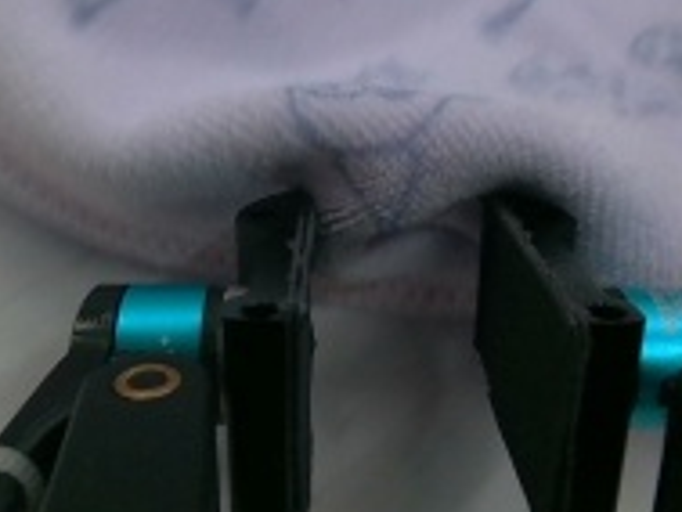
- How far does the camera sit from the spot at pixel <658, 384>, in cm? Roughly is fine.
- Approximately 8 cm.
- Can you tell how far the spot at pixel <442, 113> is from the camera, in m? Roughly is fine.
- About 0.09 m.
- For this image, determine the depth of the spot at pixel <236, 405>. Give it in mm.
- Roughly 74 mm from the viewpoint.
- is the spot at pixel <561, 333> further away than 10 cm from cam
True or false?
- False
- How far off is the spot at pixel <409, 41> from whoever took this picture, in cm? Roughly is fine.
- Around 13 cm.
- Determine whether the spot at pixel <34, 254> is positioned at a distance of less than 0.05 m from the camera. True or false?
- False
